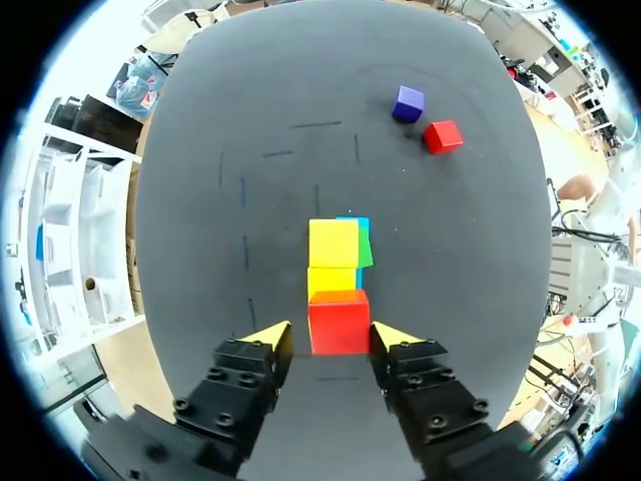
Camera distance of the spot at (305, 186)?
The estimated depth of the spot at (305, 186) from the camera is 21.9 cm.
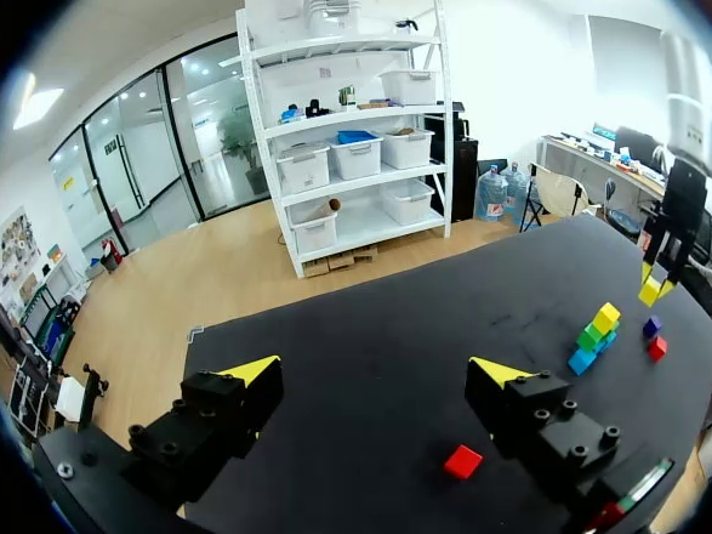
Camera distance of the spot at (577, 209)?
The estimated depth of the spot at (577, 209) from the camera is 112.0 cm.
